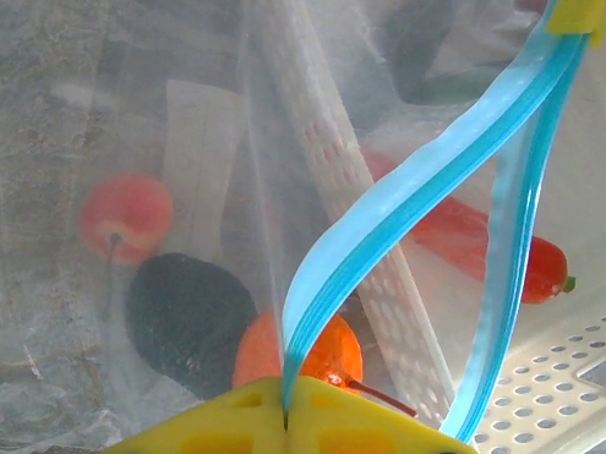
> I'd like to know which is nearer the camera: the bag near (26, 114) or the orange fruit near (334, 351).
orange fruit
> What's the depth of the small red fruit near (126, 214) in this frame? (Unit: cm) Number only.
25.4
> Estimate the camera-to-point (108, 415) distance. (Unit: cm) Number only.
24.5
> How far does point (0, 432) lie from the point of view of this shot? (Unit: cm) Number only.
22.9
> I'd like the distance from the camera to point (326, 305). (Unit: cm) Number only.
8.2
